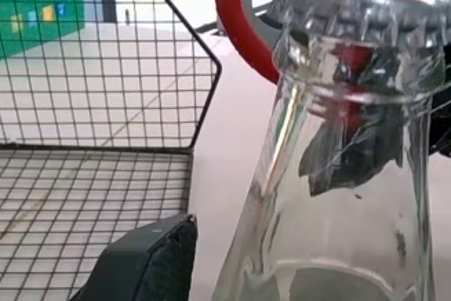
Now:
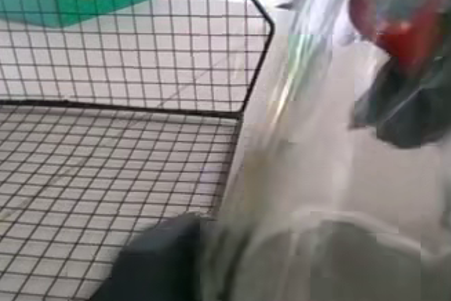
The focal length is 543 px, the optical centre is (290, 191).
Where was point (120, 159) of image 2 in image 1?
[77, 201]
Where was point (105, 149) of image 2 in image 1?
[60, 192]
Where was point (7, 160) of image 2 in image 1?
out of view
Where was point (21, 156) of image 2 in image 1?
out of view
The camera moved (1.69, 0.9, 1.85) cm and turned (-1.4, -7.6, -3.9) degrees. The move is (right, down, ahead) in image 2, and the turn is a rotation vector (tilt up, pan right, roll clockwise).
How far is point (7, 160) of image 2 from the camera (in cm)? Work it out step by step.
In image 1: out of view, so can't triangulate
Estimated depth: about 32.8 cm
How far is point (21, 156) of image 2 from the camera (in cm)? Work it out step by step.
In image 1: out of view, so can't triangulate
Estimated depth: about 33.4 cm
